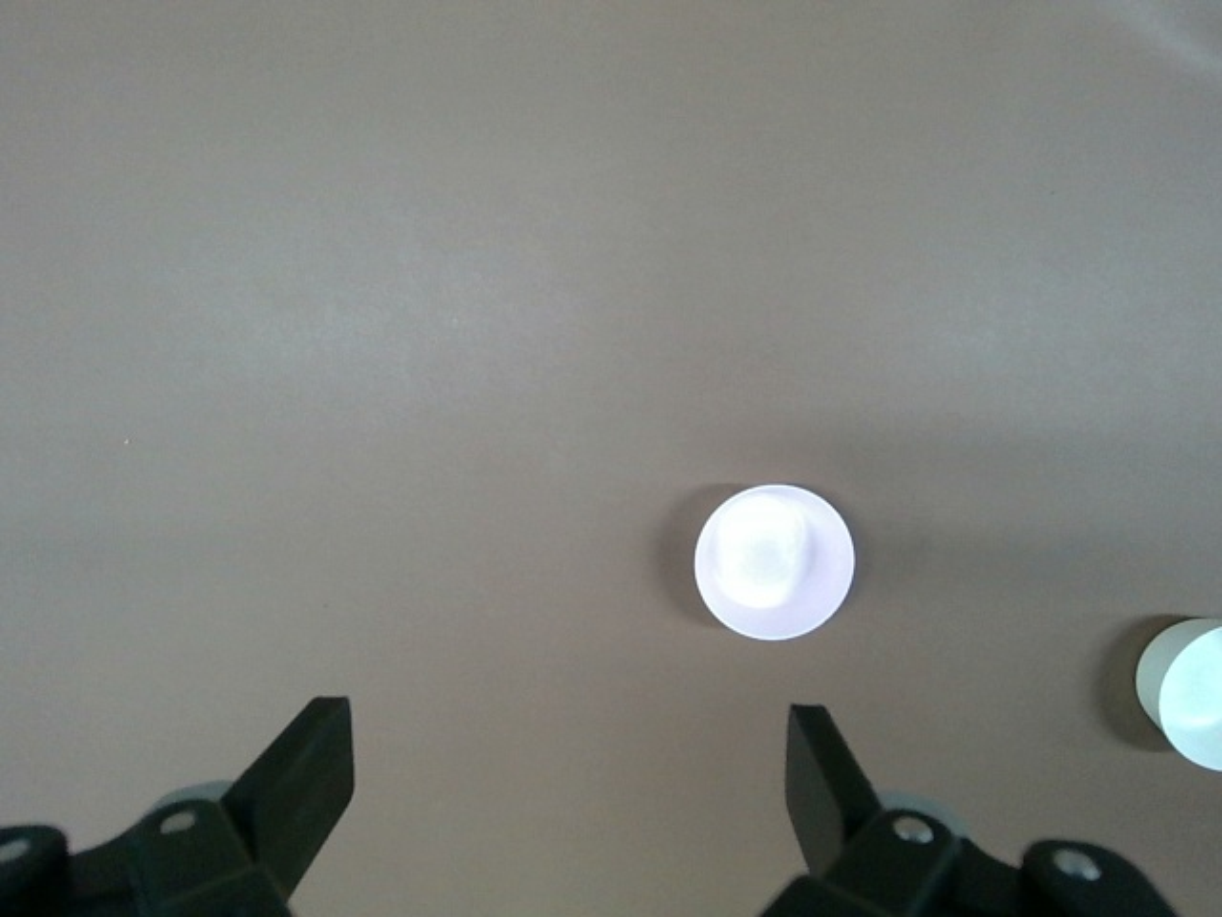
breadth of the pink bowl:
12.4 centimetres.
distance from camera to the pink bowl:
59.6 centimetres.
